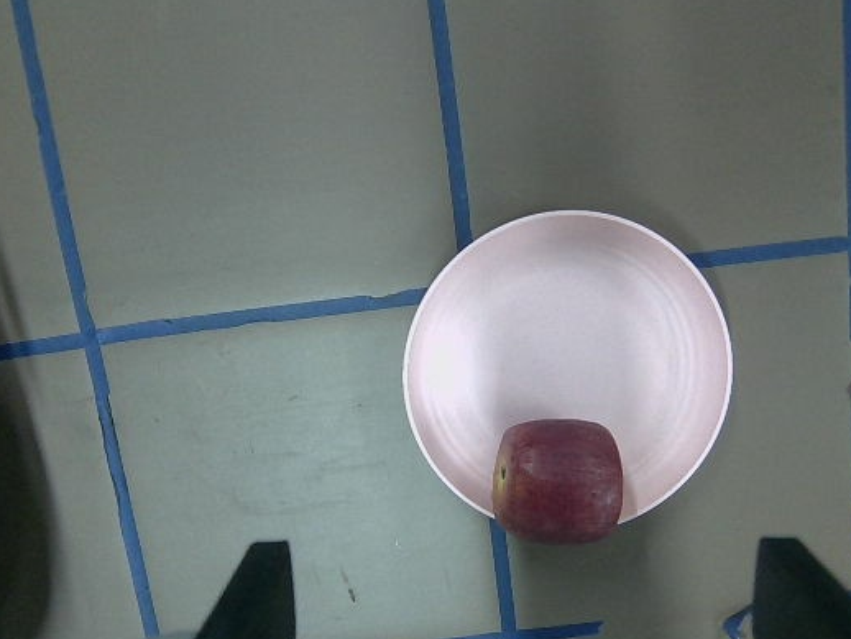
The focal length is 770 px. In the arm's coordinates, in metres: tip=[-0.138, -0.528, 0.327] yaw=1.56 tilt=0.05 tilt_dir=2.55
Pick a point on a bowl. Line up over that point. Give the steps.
Bowl: pixel (572, 312)
Where the gripper would land: (482, 350)
Offset right in the picture ≈ 0.056 m
Offset up in the picture ≈ 0.022 m
Picture right, in the arm's axes = (cos(yaw), sin(yaw)) = (cos(1.56), sin(1.56)) = (0.011, 1.000)
Picture up, in the arm's axes = (-sin(yaw), cos(yaw)) = (-1.000, 0.011)
Move = offset right × picture right + offset up × picture up = 0.056 × (0.011, 1.000) + 0.022 × (-1.000, 0.011) = (-0.021, 0.056) m
New position = tip + move = (-0.138, -0.528) + (-0.021, 0.056) = (-0.159, -0.472) m
Distance to move = √((-0.021)² + 0.056²) = 0.060 m
Lined up to begin with (within 0.02 m)? 0.060 ≥ 0.02, so no
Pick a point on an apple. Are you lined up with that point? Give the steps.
Apple: pixel (557, 468)
Where the gripper would land: (482, 350)
Offset right in the picture ≈ 0.039 m
Offset up in the picture ≈ -0.057 m
Picture right, in the arm's axes = (cos(yaw), sin(yaw)) = (cos(1.56), sin(1.56)) = (0.011, 1.000)
Picture up, in the arm's axes = (-sin(yaw), cos(yaw)) = (-1.000, 0.011)
Move = offset right × picture right + offset up × picture up = 0.039 × (0.011, 1.000) + (-0.057) × (-1.000, 0.011) = (0.057, 0.038) m
New position = tip + move = (-0.138, -0.528) + (0.057, 0.038) = (-0.081, -0.490) m
Distance to move = √(0.057² + 0.038²) = 0.069 m
Lined up (within 0.02 m)? 0.069 ≥ 0.02, so no
